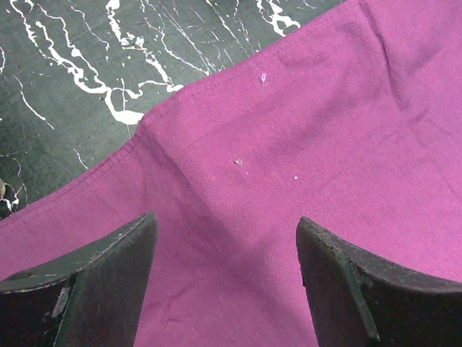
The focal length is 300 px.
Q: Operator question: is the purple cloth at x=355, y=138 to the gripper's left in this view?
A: No
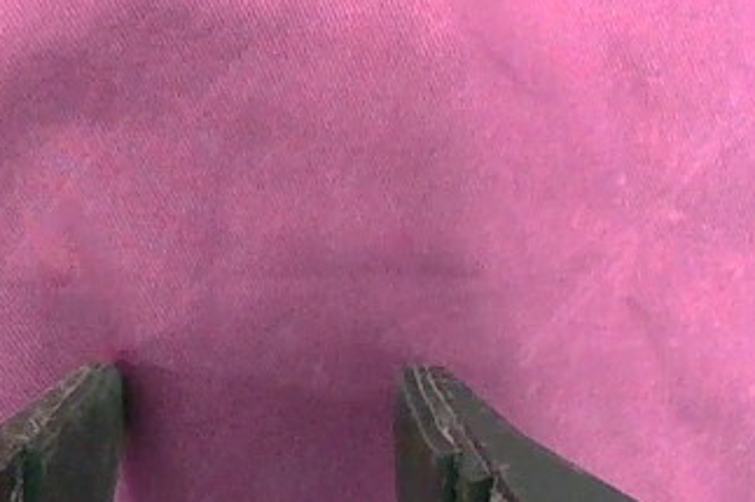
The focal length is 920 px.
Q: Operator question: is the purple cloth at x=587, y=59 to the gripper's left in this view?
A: No
